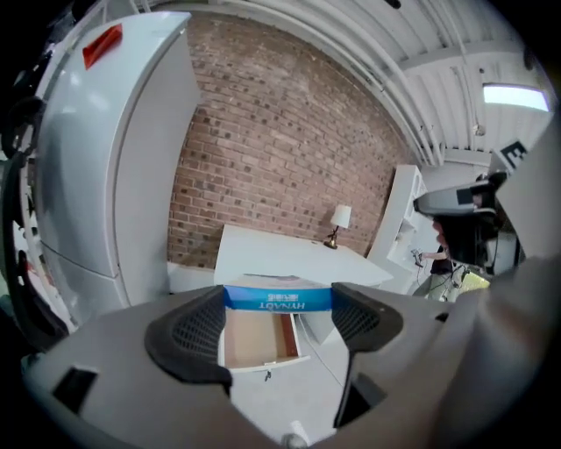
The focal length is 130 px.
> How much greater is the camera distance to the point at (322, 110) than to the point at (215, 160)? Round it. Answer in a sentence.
Depth-wise, the point at (322, 110) exceeds the point at (215, 160) by 12 cm.
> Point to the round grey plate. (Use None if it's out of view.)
None
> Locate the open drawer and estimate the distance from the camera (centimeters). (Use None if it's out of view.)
(254, 340), 44 cm
